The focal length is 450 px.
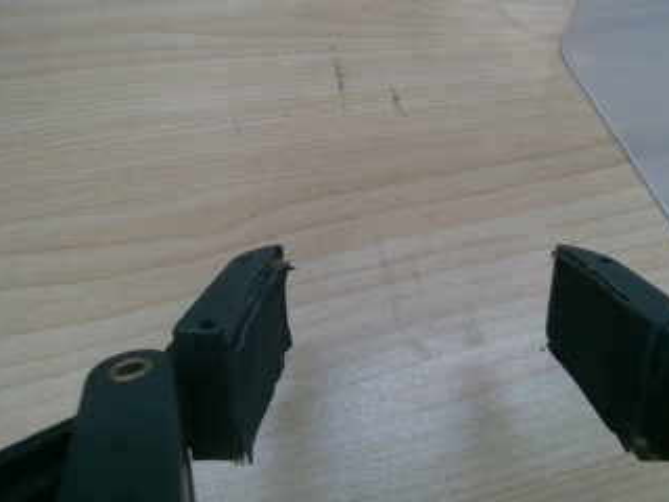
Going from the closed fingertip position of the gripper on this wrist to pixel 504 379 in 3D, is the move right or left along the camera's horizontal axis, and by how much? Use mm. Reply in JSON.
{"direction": "right", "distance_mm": 27}

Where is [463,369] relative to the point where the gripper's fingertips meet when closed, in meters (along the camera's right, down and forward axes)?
(0.016, 0.026, 0.010)

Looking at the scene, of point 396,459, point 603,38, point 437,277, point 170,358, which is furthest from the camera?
point 603,38

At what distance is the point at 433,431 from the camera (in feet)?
0.373

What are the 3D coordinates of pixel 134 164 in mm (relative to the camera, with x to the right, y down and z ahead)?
(-70, -31, 165)

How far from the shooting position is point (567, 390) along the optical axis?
11.7 cm

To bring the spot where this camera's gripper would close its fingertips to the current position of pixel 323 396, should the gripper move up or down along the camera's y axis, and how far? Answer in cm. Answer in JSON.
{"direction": "down", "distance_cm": 3.2}

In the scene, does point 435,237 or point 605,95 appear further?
point 605,95

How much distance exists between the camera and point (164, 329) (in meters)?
0.132

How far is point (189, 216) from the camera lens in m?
0.153

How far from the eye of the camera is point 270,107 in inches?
7.01

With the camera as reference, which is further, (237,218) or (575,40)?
(575,40)

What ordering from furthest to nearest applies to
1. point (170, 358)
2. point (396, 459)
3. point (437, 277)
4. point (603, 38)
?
point (603, 38), point (437, 277), point (396, 459), point (170, 358)

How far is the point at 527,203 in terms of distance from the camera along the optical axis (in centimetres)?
14.9

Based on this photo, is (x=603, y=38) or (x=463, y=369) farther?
(x=603, y=38)

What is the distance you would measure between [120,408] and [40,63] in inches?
7.68

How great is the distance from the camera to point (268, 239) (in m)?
0.146

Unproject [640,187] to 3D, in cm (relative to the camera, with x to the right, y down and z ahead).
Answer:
(10.9, -2.3, 15.3)

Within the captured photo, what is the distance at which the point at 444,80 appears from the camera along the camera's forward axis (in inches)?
7.22

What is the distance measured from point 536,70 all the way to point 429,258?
10.7cm

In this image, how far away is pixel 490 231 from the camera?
0.474 feet

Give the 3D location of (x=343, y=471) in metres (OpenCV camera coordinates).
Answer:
(0.002, 0.054, 0.110)

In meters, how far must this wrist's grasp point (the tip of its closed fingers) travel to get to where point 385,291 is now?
0.024

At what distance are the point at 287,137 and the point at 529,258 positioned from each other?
9.6 centimetres

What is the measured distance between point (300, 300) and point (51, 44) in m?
0.166

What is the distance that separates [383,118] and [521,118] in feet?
0.177

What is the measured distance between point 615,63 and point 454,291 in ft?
0.374
